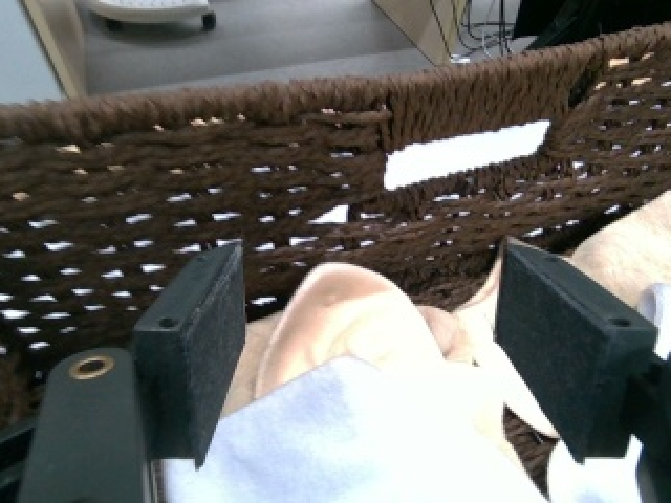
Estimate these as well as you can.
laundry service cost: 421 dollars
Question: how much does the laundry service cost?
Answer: 421 dollars

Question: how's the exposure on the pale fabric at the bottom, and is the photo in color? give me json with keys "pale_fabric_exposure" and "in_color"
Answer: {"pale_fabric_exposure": "very bright, partly washed out", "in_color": true}

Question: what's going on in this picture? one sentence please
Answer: a dark two-fingered gripper is held over a brown woven basket with peach and white fabric items inside.

Question: Please give distance of the peach cloth @ <353, 313> from the point @ <466, 156>.
Answer: 78 millimetres.

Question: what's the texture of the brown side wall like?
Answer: it's a rope-like weave with rows of small gaps letting light through.

